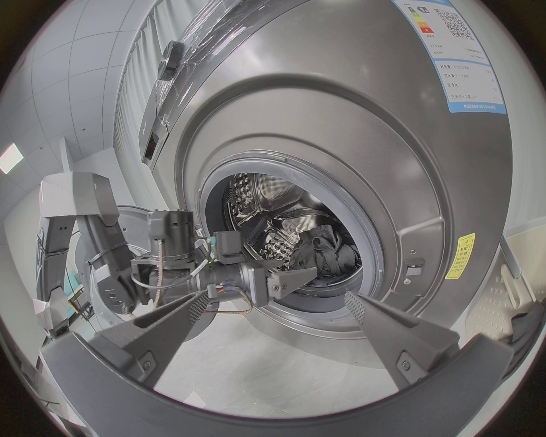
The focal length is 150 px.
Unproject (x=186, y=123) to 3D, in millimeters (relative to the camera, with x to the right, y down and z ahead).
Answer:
(-120, -130, 164)

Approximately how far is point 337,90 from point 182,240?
0.21 meters

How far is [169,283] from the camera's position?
5.84 inches

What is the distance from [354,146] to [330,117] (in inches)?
1.11

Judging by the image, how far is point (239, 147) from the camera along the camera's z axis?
15.5cm

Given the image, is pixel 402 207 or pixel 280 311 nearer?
pixel 402 207

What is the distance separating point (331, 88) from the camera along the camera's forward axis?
81 mm

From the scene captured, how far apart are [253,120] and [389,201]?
5.70 inches

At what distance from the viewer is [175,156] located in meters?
0.22

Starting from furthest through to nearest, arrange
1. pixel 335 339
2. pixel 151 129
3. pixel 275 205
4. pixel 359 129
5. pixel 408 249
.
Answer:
pixel 275 205 > pixel 335 339 > pixel 151 129 > pixel 408 249 > pixel 359 129

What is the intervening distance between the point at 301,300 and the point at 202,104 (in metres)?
0.39

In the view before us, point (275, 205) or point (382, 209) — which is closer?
point (382, 209)

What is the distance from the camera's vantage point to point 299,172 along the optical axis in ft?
0.42

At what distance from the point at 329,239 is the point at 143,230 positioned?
1.412 feet

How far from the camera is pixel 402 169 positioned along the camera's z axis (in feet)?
0.28

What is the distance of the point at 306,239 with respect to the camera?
0.39 meters

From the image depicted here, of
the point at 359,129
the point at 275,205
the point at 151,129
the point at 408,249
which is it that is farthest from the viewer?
the point at 275,205

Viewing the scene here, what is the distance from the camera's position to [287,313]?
299mm

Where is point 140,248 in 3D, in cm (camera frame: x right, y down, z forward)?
(-31.1, 7.2, 26.7)

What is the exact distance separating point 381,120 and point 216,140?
175 mm

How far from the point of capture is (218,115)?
14.2 cm

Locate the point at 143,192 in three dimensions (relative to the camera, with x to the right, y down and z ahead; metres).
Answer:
(-2.244, -0.439, 1.996)

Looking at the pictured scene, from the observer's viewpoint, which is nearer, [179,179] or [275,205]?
[179,179]
